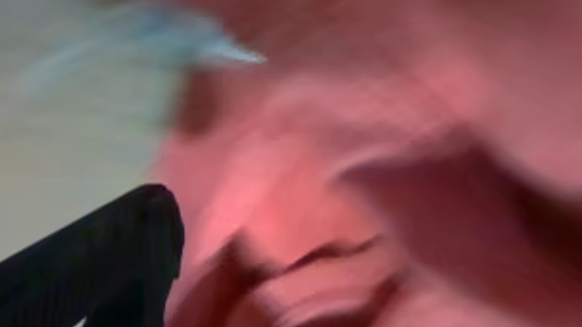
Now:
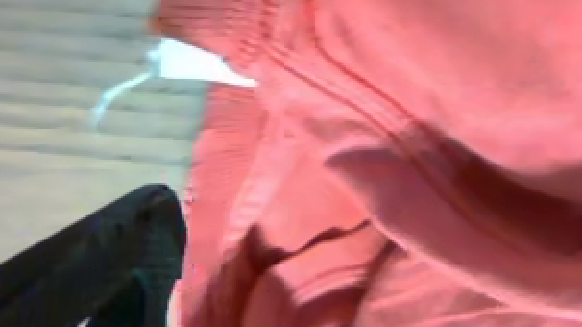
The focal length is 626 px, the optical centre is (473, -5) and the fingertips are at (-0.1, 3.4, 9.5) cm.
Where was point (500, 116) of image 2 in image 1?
[581, 140]
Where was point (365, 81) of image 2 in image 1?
[410, 75]
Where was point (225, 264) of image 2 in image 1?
[202, 278]
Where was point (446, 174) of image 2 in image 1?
[494, 202]
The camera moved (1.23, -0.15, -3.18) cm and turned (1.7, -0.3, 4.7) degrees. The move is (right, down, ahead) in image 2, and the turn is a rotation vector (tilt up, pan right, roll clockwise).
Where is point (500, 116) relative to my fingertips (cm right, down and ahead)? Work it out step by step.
Match in image 1: (581, 140)
Lens distortion: small
Without the rotation = (581, 140) rotated by (-1.7, 0.3, -4.7) degrees = (598, 150)
Disparity in x = 598 - 500 = 98 px
Pixels from centre = 598 - 473 = 125 px
Depth = (focal length * move right - pixels from centre * move ahead) / disparity = (626 * 1.23 - 125 * (-3.18)) / 98 = (769.98 - (-397.5)) / 98 = 1167.48 / 98 = 11.9 cm
Right of the camera = (x - centre x) * depth / focal length = (500 - 473) * 11.9 / 626 = 0.5 cm
Down from the camera = (y - centre y) * depth / focal length = (116 - (-5)) * 11.9 / 626 = 2.3 cm
From the fingertips = (right, down, depth) - fingertips = (0.5, 2.3, 11.9) - (-0.1, 3.4, 9.5) = (0.6, -1.1, 2.4) cm
If I closed now, would that point be between the fingertips? no
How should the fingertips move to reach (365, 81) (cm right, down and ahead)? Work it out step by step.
Match in image 1: (410, 75)
Lens distortion: small
Without the rotation = (410, 75) rotated by (-1.7, 0.3, -4.7) degrees = (421, 99)
Disparity in x = 421 - 365 = 56 px
Pixels from centre = 421 - 473 = -52 px
Depth = (focal length * move right - pixels from centre * move ahead) / disparity = (626 * 1.23 - (-52) * (-3.18)) / 56 = (769.98 - 165.36) / 56 = 604.62 / 56 = 10.8 cm
Right of the camera = (x - centre x) * depth / focal length = (365 - 473) * 10.8 / 626 = -1.9 cm
Down from the camera = (y - centre y) * depth / focal length = (81 - (-5)) * 10.8 / 626 = 1.5 cm
From the fingertips = (right, down, depth) - fingertips = (-1.9, 1.5, 10.8) - (-0.1, 3.4, 9.5) = (-1.8, -1.9, 1.3) cm
If I closed now, would that point be between the fingertips? no
